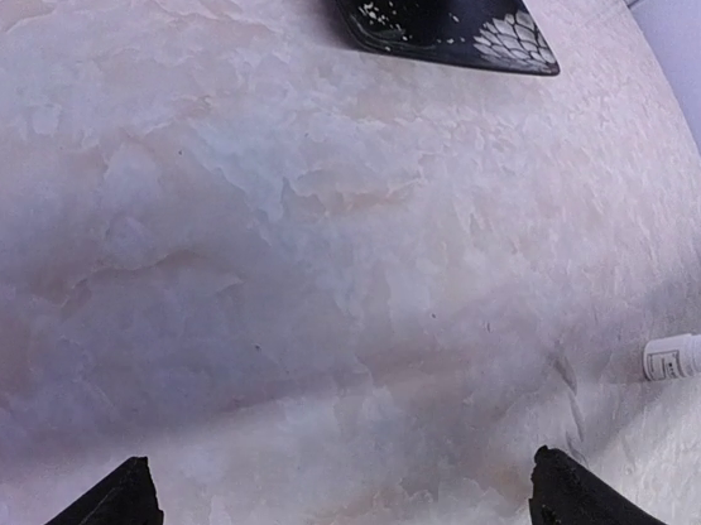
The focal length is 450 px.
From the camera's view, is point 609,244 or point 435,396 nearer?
point 435,396

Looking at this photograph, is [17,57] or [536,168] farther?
[536,168]

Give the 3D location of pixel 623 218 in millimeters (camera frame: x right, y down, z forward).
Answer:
(234, -37, 334)

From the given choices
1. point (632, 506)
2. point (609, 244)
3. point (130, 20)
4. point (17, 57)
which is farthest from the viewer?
point (609, 244)

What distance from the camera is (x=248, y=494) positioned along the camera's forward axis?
161mm

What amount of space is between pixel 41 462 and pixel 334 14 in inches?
10.95

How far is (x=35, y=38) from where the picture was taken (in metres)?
0.16

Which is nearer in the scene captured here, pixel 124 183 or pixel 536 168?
pixel 124 183

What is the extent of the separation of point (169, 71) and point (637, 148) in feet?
1.42

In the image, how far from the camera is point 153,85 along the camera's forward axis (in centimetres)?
18.5

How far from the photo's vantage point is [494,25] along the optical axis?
30.2 centimetres

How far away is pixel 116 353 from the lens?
0.15m

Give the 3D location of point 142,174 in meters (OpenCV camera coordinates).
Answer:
(-0.089, -0.038, 0.174)

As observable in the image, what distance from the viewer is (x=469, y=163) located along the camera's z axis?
0.26m

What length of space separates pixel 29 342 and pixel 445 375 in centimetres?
18.8

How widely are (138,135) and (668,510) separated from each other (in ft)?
1.59

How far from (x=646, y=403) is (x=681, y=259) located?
0.594 ft

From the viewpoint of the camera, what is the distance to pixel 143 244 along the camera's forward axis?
0.551 feet

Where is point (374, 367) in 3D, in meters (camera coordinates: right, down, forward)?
(0.011, 0.048, 0.199)

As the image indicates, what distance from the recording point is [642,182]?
0.37 meters

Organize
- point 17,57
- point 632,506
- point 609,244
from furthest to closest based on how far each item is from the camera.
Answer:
point 609,244 > point 17,57 > point 632,506

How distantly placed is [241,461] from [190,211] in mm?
106

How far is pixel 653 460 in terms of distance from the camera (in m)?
0.28
